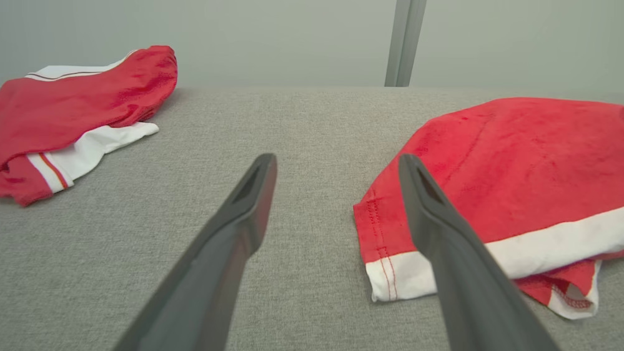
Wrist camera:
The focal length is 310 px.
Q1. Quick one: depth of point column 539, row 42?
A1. I'd estimate 68.3 centimetres.

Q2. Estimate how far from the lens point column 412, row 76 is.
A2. 71.6 centimetres or so.

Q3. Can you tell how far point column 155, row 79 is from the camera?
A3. Looks like 35.7 centimetres.

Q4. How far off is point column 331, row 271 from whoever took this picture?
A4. Point column 331, row 271 sits about 20.8 centimetres away.

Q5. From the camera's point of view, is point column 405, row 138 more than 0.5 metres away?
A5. Nope

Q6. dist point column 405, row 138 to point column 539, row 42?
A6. Just about 64.7 centimetres.

